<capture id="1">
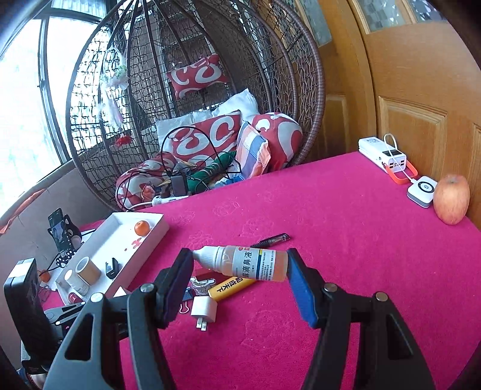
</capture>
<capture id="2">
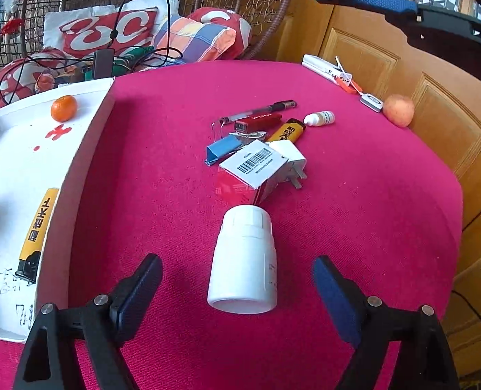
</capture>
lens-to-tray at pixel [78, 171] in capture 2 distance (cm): 12.8
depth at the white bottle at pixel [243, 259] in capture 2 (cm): 10.1
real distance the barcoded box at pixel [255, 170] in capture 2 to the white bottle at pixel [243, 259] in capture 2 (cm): 6.8
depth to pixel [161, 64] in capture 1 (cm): 75.5
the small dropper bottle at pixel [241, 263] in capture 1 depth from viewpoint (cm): 10.5
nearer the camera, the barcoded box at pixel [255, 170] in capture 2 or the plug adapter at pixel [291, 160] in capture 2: barcoded box
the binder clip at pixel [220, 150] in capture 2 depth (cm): 17.8
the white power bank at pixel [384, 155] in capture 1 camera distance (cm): 32.2
